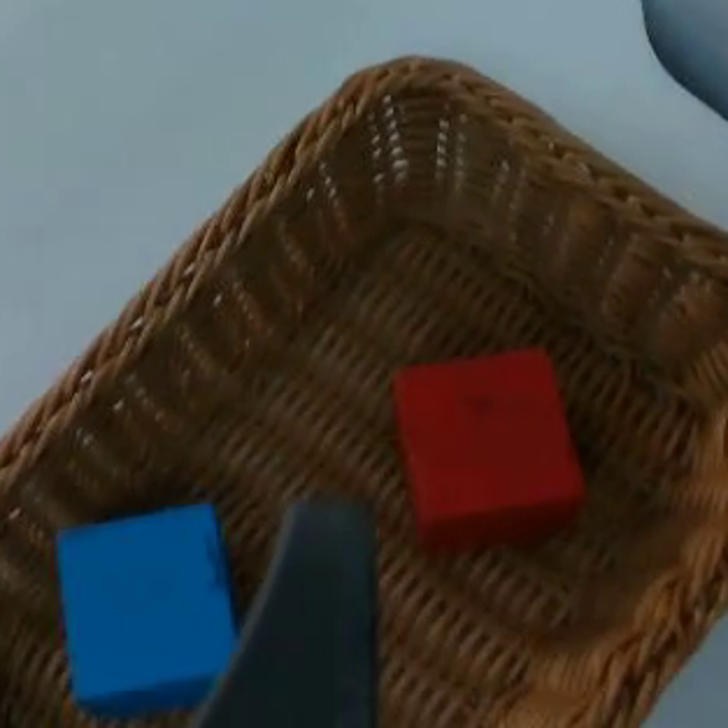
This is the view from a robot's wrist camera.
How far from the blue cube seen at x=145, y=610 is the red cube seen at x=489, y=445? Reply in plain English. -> Straight-line distance, the red cube seen at x=489, y=445 to the blue cube seen at x=145, y=610: 0.114 metres.
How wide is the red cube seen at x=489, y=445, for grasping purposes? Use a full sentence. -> The width across the red cube seen at x=489, y=445 works out to 0.052 metres.
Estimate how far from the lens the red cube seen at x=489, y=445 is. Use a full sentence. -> In camera coordinates, the red cube seen at x=489, y=445 has a depth of 0.433 metres.
